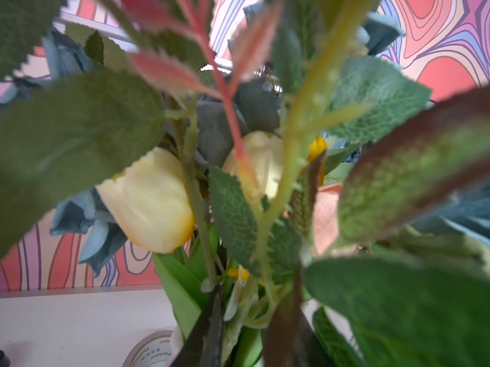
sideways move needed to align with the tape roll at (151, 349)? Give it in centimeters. Left 14.6 centimeters.
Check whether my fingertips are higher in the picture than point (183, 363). Yes.
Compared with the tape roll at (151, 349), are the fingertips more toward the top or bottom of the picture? Top.
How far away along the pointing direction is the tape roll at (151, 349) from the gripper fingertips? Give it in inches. Approx. 4.1 inches.
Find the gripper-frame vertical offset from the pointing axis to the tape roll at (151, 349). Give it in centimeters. Down 26.2 centimeters.
